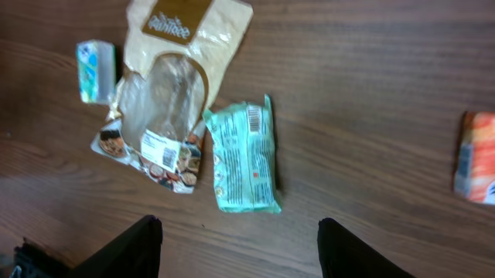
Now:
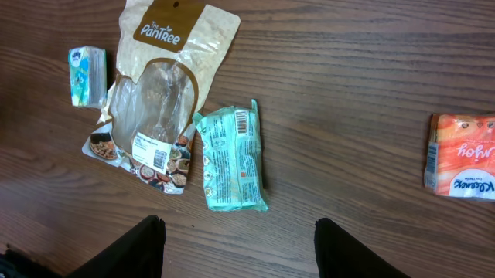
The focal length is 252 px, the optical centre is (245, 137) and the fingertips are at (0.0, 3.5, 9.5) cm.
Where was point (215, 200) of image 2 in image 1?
[225, 201]
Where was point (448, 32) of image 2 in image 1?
[485, 21]
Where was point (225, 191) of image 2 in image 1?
[236, 192]
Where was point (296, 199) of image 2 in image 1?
[311, 201]
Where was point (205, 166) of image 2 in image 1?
[215, 165]
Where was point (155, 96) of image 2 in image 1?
[164, 93]
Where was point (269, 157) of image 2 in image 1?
[283, 156]
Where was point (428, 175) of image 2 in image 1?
[459, 179]
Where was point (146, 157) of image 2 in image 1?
[155, 155]
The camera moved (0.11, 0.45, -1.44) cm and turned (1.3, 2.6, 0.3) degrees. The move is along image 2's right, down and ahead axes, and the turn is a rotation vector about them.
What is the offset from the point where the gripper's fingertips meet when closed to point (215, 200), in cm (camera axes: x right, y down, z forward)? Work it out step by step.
Match in image 1: (225, 201)
Lens distortion: small
Corrected for the turn = (225, 201) rotated by (-1.3, -2.6, -0.3) degrees = (214, 208)
Parallax in y = 208 - 200 = 8 px, too small to triangulate
Depth ≈ 28.9 cm
Right of the camera = (x - centre x) * depth / focal length = (215 - 245) * 28.9 / 252 = -3.4 cm
Down from the camera = (y - centre y) * depth / focal length = (200 - 137) * 28.9 / 252 = 7.2 cm
From the fingertips = (right, down, depth) - fingertips = (-3.4, 7.2, 28.9) - (0.0, 3.5, 9.5) = (-3.4, 3.7, 19.4) cm
Between the fingers? no
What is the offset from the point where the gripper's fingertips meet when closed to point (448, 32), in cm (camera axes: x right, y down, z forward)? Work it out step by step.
Match in image 1: (485, 21)
Lens distortion: small, but the parallax is too slight for a reliable depth
Depth ≈ 22.9 cm
Right of the camera ≈ 18.8 cm
Down from the camera ≈ -9.7 cm
From the fingertips = (right, down, depth) - fingertips = (18.8, -9.7, 22.9) - (0.0, 3.5, 9.5) = (18.8, -13.2, 13.4) cm
Between the fingers? no
